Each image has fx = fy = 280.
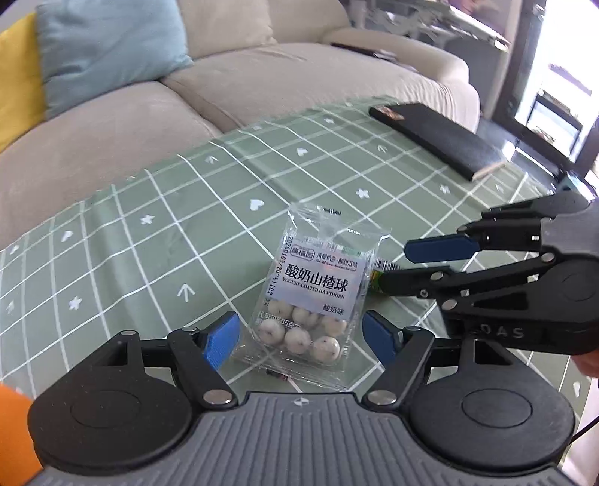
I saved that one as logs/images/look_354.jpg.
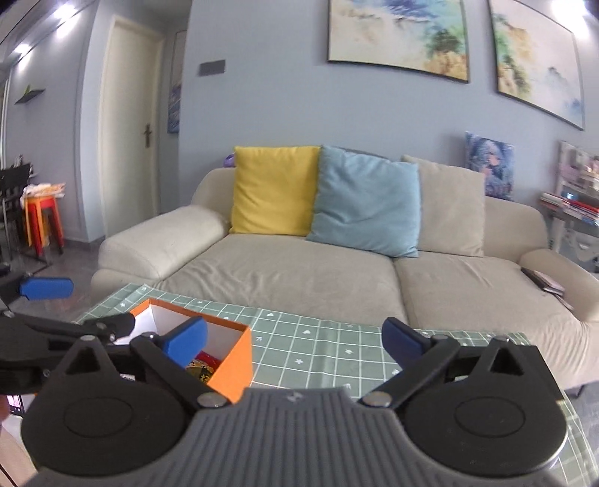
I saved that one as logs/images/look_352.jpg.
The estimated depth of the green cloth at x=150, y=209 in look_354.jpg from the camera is 243 millimeters.
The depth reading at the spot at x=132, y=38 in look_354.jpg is 465 millimeters.
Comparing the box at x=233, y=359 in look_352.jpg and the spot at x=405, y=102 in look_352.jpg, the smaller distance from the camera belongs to the box at x=233, y=359 in look_352.jpg.
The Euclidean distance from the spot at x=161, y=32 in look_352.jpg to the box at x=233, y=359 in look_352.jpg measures 3350 millimeters.
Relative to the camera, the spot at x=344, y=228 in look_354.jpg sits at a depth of 235 millimeters.
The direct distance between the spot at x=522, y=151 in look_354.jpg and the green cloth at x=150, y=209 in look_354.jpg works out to 2300 millimeters.
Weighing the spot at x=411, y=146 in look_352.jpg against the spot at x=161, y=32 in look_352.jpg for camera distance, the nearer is the spot at x=411, y=146 in look_352.jpg.
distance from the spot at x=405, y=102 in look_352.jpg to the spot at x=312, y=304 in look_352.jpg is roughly 1164 millimeters
